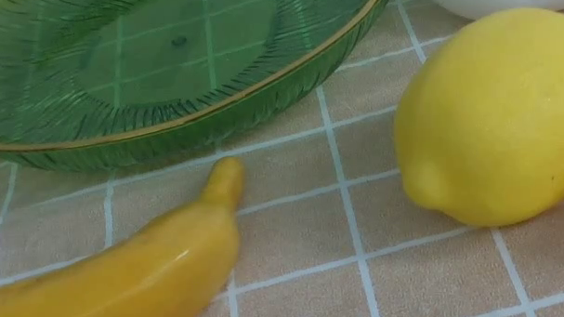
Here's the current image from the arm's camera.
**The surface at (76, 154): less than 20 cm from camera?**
No

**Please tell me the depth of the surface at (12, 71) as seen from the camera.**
45 cm

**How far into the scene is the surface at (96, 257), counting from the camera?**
29 cm

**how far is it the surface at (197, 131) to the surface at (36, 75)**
15 cm

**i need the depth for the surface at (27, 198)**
38 cm

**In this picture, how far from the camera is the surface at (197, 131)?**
34 cm

